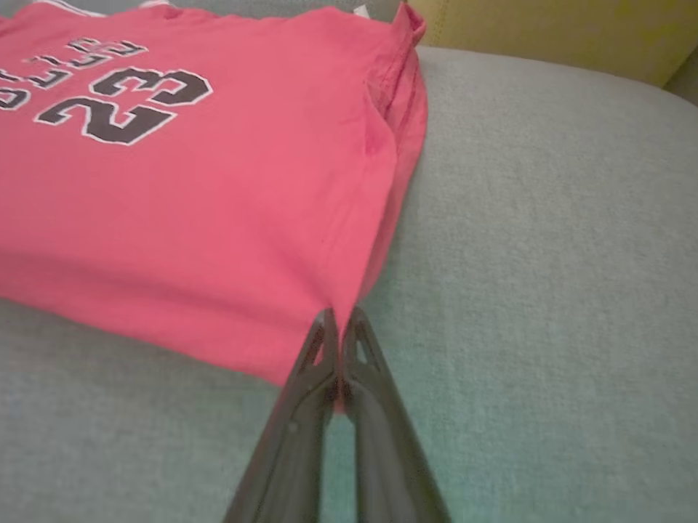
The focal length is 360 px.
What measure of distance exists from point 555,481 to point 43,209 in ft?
0.830

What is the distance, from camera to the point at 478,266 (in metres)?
0.186

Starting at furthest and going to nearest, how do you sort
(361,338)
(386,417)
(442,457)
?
1. (442,457)
2. (361,338)
3. (386,417)

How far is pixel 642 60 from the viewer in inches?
15.68

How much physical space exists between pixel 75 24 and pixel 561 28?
45.4cm

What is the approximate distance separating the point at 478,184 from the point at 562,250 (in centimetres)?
5.9

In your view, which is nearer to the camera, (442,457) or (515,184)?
(442,457)

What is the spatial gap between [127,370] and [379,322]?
11.3cm

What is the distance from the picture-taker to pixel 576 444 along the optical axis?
0.146 meters

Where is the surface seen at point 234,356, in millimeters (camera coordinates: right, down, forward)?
(-44, 37, 134)

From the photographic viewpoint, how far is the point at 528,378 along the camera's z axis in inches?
6.26

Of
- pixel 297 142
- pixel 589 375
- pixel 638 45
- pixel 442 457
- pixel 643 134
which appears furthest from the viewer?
pixel 638 45

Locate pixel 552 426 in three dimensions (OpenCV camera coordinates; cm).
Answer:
(8.7, 7.0, 14.9)

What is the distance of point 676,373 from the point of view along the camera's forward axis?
16.5 cm

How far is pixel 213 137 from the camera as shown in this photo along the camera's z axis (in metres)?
0.202

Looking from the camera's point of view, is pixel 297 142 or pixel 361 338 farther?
pixel 297 142

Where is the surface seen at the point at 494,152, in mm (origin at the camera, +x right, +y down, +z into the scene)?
(92, -69, 235)

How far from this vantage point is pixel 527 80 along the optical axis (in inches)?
11.72

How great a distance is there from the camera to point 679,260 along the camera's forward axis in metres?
0.201

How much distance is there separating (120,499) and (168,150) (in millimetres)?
166

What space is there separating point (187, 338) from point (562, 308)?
17.4 cm

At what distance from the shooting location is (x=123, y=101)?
0.222m

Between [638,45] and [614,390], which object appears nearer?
[614,390]
